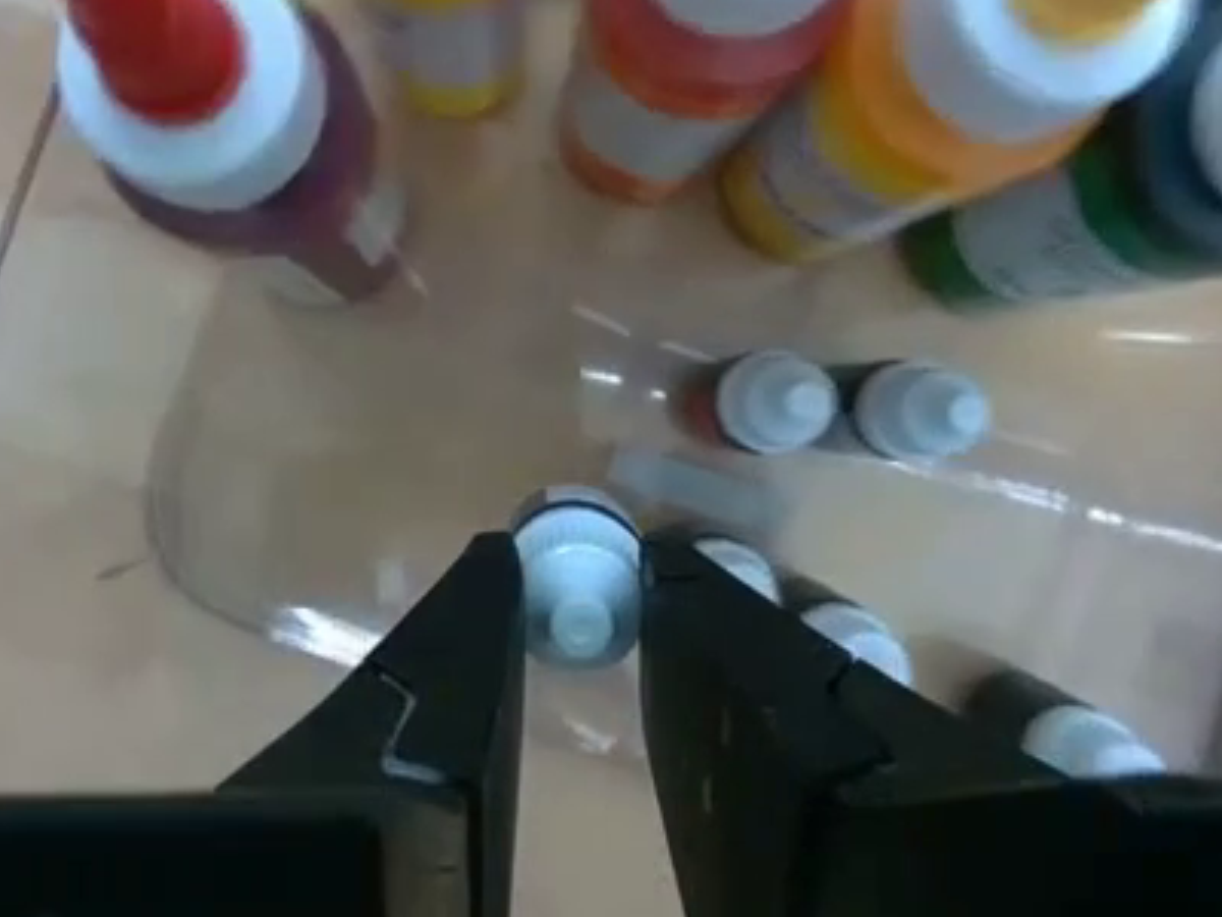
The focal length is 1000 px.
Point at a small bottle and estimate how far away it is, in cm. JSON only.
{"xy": [918, 405], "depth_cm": 16.6}
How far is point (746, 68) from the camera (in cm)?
13.1
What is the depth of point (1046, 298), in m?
0.18
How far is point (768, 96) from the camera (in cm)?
14.3
